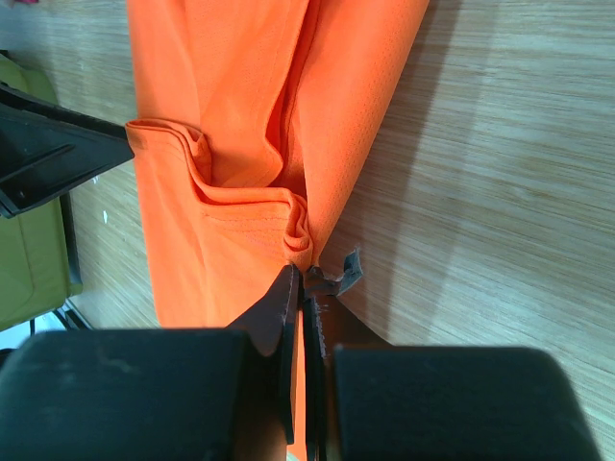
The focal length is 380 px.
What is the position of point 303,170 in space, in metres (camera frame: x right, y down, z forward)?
(-0.003, -0.030, 0.190)

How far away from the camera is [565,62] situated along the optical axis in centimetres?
12.0

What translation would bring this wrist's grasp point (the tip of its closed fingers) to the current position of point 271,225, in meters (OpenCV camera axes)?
(-0.017, -0.021, 0.048)

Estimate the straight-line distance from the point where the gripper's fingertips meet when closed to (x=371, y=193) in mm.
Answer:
58

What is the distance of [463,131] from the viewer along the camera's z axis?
5.75 inches

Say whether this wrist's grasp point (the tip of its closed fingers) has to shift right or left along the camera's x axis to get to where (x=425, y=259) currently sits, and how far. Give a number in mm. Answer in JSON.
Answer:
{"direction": "right", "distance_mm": 56}

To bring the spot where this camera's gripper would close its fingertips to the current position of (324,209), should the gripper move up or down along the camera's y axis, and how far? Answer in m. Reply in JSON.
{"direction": "up", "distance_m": 0.027}

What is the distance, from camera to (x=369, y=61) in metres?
0.144

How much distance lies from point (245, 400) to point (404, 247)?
14.8 cm

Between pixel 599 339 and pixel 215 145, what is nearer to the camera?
pixel 599 339

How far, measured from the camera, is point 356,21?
147 mm

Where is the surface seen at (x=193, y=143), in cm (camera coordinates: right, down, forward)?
(-7.0, -5.3, 22.9)

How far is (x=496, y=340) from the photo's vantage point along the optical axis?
0.158m

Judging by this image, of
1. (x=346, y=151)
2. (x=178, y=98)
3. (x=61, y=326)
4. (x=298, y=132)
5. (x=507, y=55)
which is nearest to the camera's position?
(x=507, y=55)

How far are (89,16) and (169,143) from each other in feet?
0.575

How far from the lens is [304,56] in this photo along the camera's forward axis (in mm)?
174

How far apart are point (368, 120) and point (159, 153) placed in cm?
17.6

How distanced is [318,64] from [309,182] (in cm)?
5.3

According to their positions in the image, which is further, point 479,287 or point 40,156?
point 40,156

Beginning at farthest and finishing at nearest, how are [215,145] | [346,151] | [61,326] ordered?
[61,326] → [215,145] → [346,151]

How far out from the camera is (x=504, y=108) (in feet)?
0.442

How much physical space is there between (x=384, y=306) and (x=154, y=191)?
199mm

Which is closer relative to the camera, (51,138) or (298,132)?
(298,132)

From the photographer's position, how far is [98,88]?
35.1 cm

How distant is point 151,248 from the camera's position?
31.6cm

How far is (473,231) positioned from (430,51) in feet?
0.243

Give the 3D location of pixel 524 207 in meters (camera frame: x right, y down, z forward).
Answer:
(0.080, -0.008, 0.139)
